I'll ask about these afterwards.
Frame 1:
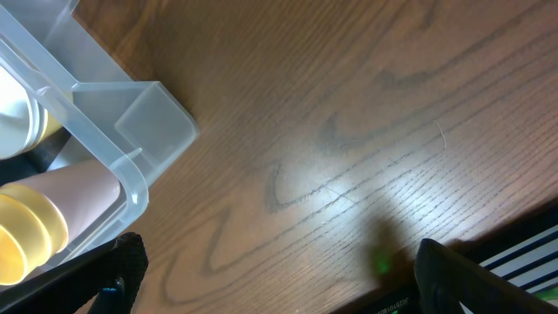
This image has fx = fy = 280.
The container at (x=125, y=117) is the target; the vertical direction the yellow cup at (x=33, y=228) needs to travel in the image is up.
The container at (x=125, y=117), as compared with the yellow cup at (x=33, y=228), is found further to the right in the image.
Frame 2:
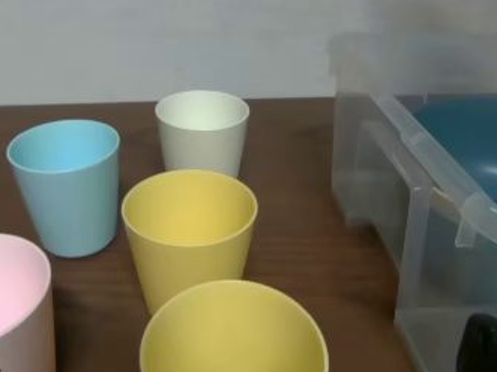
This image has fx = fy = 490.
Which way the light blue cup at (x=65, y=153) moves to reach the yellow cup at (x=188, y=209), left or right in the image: right.
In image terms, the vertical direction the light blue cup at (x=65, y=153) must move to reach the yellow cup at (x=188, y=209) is down.
